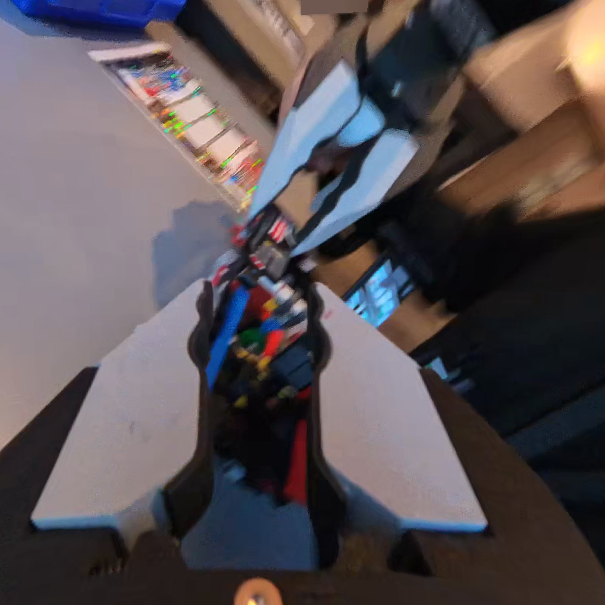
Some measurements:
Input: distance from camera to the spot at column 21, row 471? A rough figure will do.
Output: About 6 cm.
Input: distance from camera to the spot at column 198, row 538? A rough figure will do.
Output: About 19 cm.
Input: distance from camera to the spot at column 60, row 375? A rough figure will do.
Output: About 18 cm.
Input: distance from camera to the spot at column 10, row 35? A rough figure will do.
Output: About 28 cm.
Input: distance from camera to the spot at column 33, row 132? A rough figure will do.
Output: About 25 cm.
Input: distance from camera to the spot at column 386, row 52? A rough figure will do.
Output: About 24 cm.
